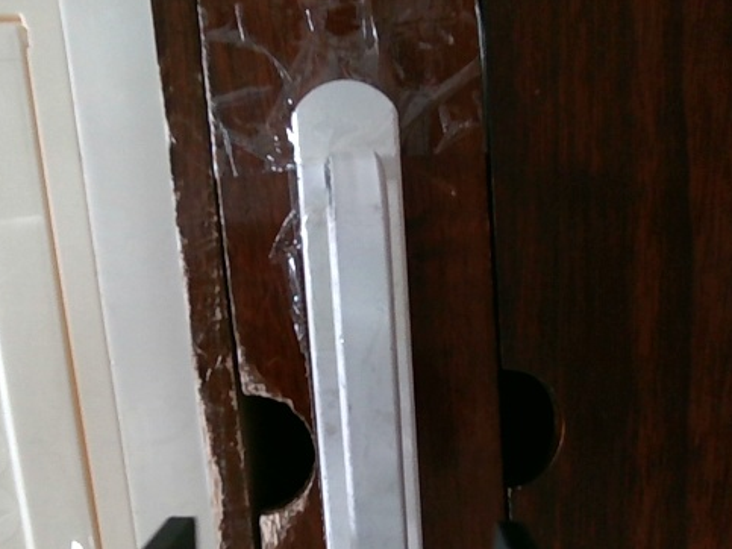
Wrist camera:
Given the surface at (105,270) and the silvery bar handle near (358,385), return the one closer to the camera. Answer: the silvery bar handle near (358,385)
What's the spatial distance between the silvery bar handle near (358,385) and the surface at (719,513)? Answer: 5.5 inches
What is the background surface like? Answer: It is a dark reddish-brown, wood-grained surface, with pale panels on the left.
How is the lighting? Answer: Dim on the dark wood, brighter on the left
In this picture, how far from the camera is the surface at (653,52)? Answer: 7.3 inches
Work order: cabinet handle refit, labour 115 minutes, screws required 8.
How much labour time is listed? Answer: The work order lists 115 minutes of labour.
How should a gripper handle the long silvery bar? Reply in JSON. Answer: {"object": "long silvery bar", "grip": "close the fingers on its two long sides", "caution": "avoid catching the loose clear film around it"}
